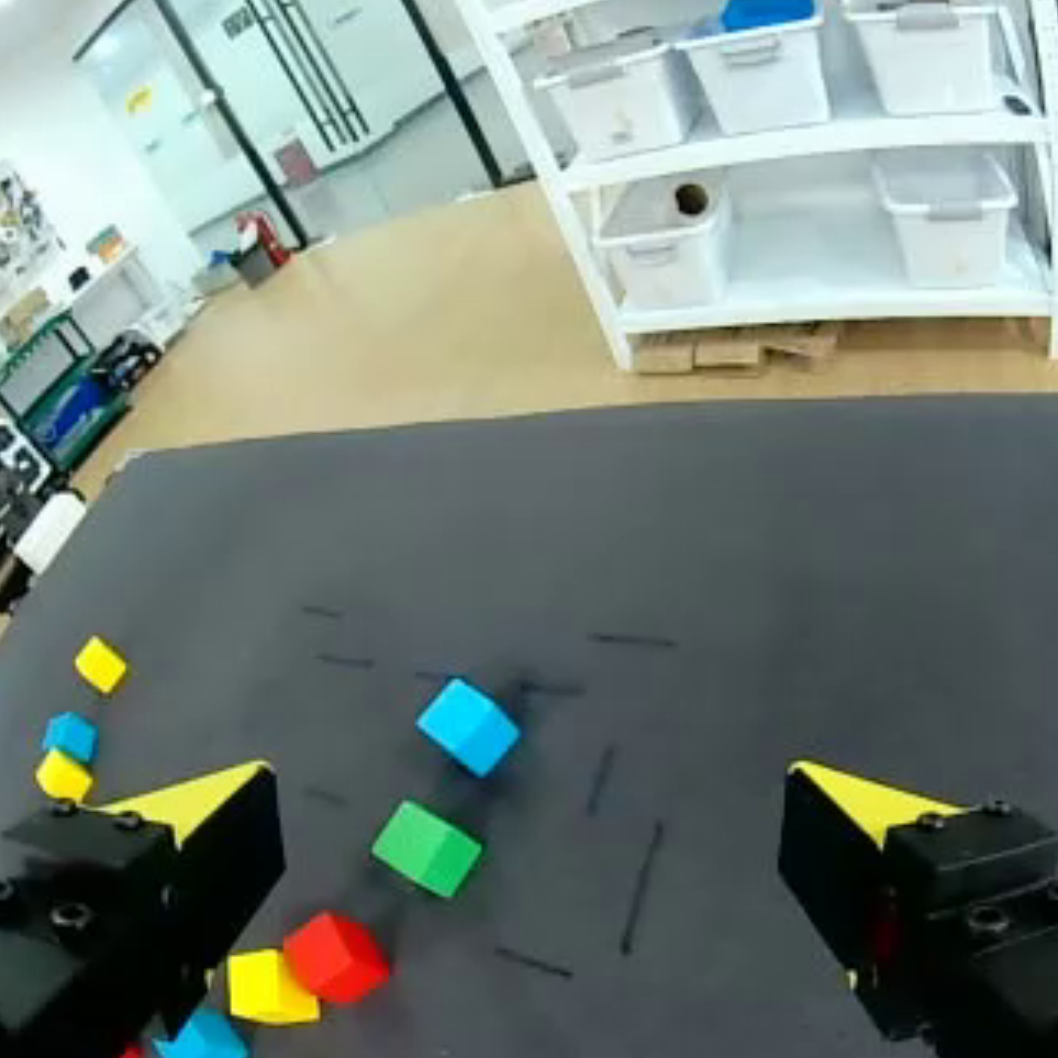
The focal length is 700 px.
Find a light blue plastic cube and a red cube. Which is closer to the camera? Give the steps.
Light blue plastic cube: at (463, 720), depth ≈ 30.7 cm
Red cube: at (331, 950), depth ≈ 24.5 cm
Comparison: 24.5 < 30.7
Answer: red cube
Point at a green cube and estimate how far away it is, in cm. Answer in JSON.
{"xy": [420, 842], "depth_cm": 27.0}
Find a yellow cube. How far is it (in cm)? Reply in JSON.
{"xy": [97, 660], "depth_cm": 47.2}
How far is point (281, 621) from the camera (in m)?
0.452
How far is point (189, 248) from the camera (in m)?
4.308
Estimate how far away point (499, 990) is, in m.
0.241
